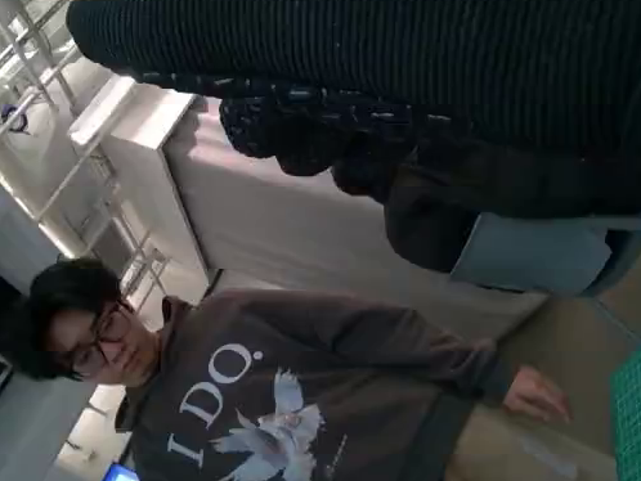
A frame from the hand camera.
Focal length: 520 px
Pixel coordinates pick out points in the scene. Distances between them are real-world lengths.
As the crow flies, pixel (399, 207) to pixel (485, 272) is 0.3 m.
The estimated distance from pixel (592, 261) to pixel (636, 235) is 0.1 m.
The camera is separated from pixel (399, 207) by 1.5 m.
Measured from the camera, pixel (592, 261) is 1.4 m away.
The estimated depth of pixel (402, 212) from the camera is 1.5 m.
